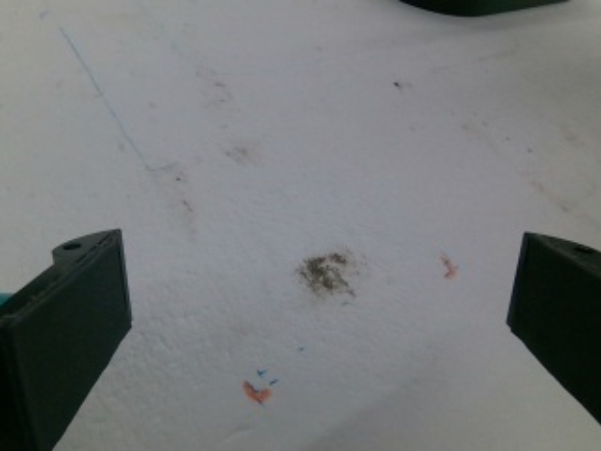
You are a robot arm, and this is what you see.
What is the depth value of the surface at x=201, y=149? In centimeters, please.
It's about 18.9 cm away.

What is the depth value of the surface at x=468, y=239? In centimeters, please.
It's about 19.2 cm away.

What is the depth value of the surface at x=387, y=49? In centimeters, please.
It's about 29.3 cm away.

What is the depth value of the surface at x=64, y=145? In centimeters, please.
It's about 17.1 cm away.

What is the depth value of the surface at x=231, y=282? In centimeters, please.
It's about 15.0 cm away.

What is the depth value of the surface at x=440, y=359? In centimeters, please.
It's about 15.1 cm away.

